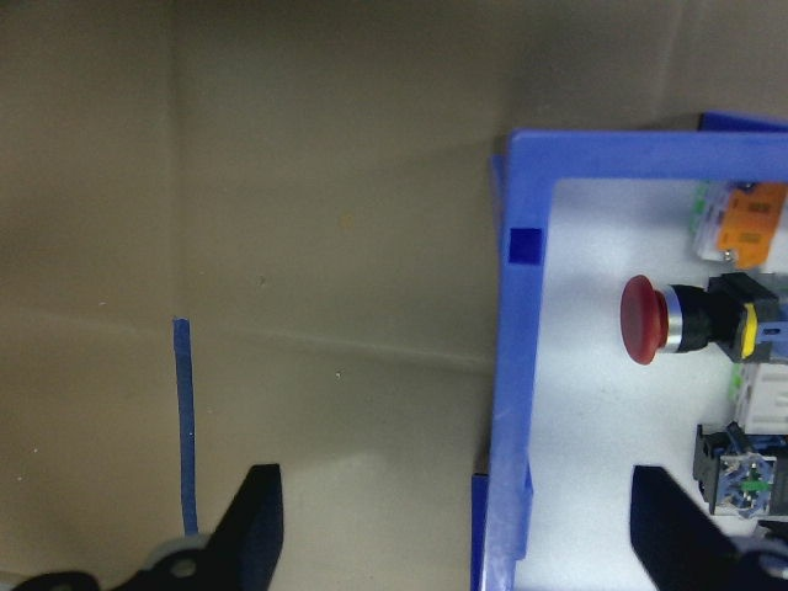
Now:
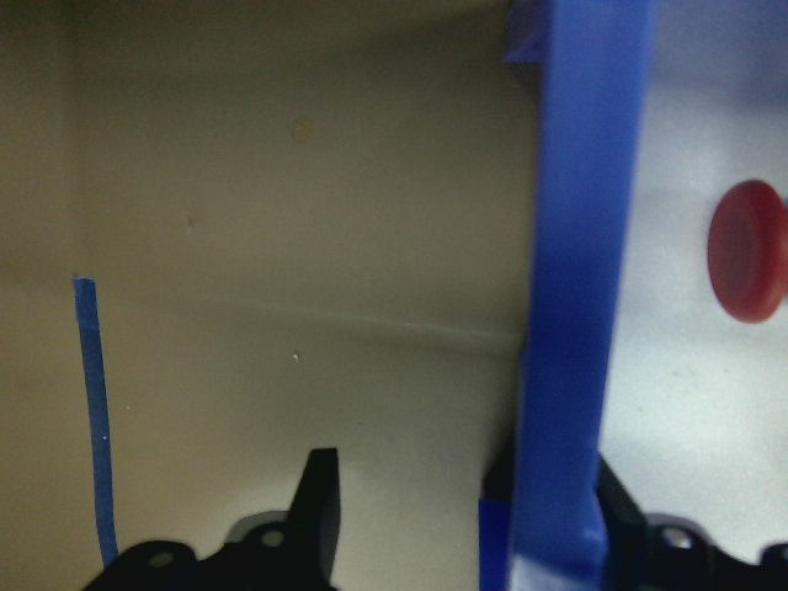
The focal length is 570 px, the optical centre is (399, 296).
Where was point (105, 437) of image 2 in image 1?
[191, 433]
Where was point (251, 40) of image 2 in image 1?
[310, 161]
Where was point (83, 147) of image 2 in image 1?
[186, 230]
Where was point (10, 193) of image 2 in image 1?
[131, 262]
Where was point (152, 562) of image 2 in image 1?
on the gripper
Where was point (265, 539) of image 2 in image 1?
on the gripper
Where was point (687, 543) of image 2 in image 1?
on the gripper
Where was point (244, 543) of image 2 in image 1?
on the gripper
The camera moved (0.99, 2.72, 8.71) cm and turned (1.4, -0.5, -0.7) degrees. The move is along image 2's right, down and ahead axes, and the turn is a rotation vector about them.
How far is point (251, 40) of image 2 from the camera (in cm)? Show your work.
In image 1: (310, 161)
Lens distortion: small
Without the rotation = (310, 161) rotated by (-1.4, 0.5, 0.7) degrees = (317, 175)
Parallax in y = 175 - 40 = 135 px
Pixels from centre = 175 - 296 = -121 px
Depth = (focal length · move down - pixels from centre · move ahead) / parallax = (570 · 2.72 - (-121) · 8.71) / 135 = (1550.4 - (-1053.91)) / 135 = 2604.31 / 135 = 19.3 cm
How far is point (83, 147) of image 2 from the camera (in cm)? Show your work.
In image 1: (186, 230)
Lens distortion: small
Without the rotation = (186, 230) rotated by (-1.4, 0.5, 0.7) degrees = (193, 242)
Parallax in x = 193 - 83 = 110 px
Pixels from centre = 193 - 399 = -206 px
Depth = (focal length · move right - pixels from centre · move ahead) / parallax = (570 · 0.99 - (-206) · 8.71) / 110 = (564.3 - (-1794.26)) / 110 = 2358.56 / 110 = 21.4 cm
